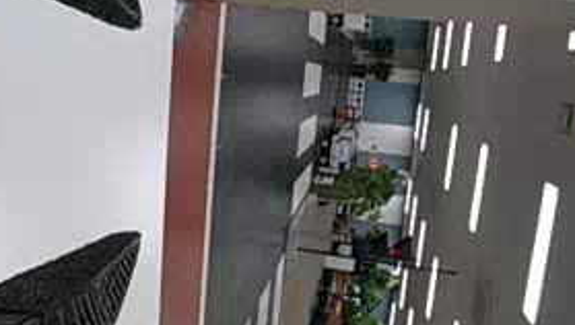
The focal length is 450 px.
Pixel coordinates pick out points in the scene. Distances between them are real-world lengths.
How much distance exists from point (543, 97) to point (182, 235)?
3.597m

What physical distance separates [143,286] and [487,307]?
570.6 cm

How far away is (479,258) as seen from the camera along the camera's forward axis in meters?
5.962

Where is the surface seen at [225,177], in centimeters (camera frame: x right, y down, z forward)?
(-49.7, 11.9, 369.9)

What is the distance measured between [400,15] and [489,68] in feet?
15.016

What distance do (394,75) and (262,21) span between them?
30.945ft

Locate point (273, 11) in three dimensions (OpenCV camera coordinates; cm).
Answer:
(-14.1, -152.6, 440.1)

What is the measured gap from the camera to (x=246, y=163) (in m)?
4.216

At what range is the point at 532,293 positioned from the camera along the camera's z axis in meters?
3.985

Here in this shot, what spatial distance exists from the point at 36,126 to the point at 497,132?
20.114 ft

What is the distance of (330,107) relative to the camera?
422.12 inches

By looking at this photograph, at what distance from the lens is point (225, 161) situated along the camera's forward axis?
11.955ft

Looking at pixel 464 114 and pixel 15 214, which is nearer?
pixel 15 214

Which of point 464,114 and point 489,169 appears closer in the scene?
point 489,169

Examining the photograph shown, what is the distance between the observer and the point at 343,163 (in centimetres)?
980.6

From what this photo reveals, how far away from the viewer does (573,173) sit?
3.433 m

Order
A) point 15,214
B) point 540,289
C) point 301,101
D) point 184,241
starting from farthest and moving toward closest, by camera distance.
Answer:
point 301,101 → point 540,289 → point 184,241 → point 15,214

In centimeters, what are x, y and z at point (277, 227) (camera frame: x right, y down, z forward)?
(-12.6, 85.6, 607.0)

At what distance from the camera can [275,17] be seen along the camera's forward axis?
448.3 cm

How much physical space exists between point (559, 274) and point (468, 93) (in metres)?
4.750

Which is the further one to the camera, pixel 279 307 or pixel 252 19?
pixel 279 307

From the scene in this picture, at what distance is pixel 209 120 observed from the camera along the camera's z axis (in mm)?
3183

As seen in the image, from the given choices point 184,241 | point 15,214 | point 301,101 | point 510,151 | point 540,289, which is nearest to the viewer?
point 15,214
